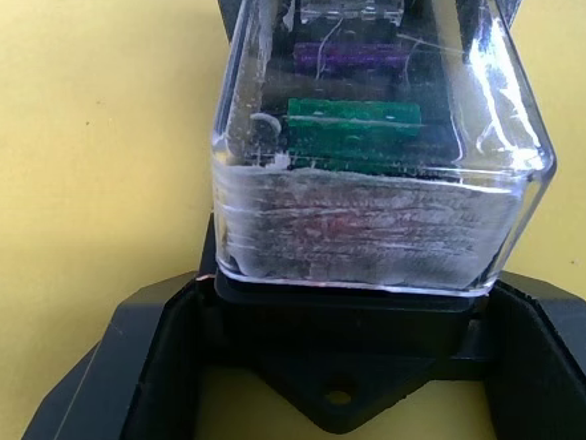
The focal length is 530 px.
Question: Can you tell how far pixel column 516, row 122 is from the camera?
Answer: 6.9 centimetres

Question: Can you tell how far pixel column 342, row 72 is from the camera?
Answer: 7.7 centimetres

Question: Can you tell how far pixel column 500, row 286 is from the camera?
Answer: 8.4 centimetres

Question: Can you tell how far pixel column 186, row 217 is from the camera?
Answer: 11.3 centimetres

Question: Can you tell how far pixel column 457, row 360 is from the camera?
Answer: 8.3 centimetres

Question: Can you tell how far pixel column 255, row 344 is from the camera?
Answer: 8.1 centimetres

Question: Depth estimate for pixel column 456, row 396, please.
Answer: 9.0 centimetres

